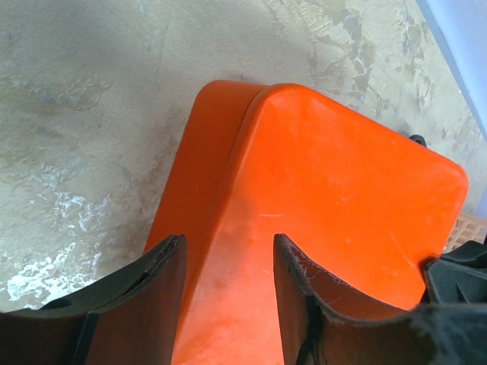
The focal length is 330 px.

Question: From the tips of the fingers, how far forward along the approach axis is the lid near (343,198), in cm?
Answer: ~3.9 cm

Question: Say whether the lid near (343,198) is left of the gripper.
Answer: no

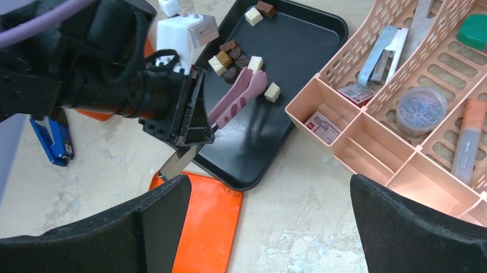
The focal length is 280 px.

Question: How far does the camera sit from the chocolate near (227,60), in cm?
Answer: ~51.0 cm

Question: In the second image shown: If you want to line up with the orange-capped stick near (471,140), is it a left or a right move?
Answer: right

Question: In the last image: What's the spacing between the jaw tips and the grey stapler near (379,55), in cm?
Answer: ~35.2 cm

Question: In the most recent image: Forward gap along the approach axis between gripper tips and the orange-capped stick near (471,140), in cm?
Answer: ~15.6 cm

